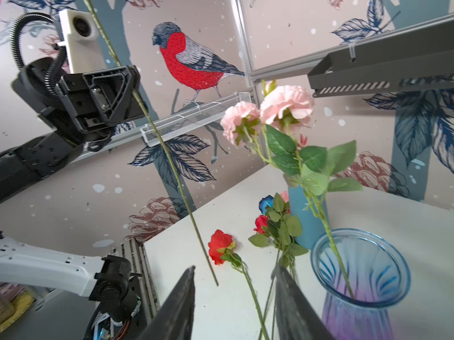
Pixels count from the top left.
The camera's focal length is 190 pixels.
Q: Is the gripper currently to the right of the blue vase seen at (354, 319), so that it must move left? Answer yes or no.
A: No
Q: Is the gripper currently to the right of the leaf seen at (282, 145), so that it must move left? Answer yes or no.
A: No
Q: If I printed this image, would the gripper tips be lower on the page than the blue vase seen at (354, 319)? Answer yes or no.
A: No
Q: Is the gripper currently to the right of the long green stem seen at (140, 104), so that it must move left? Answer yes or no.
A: Yes
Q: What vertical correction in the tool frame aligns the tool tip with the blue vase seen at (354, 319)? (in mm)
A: 176 mm down
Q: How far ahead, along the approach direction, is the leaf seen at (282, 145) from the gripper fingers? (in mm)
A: 167 mm
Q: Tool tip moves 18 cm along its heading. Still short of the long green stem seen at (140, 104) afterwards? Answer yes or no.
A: Yes
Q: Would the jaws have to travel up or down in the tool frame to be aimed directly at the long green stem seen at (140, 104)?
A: Up
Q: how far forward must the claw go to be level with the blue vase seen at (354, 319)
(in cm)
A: 6.8 cm
